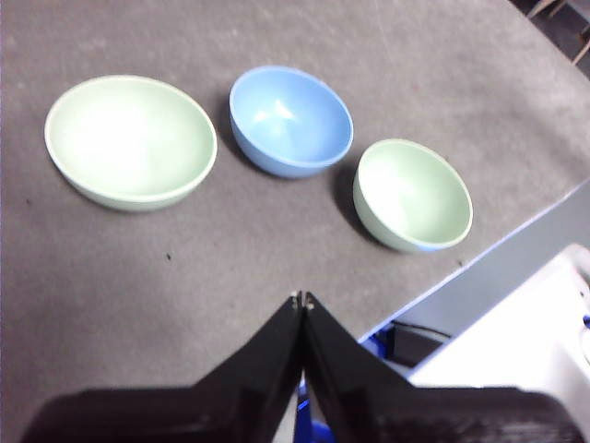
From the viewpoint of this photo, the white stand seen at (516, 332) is forty-nine centimetres away.
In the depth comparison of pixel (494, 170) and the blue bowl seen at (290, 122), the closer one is the blue bowl seen at (290, 122).
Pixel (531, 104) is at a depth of seventy-four centimetres.
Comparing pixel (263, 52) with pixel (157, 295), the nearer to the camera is pixel (157, 295).
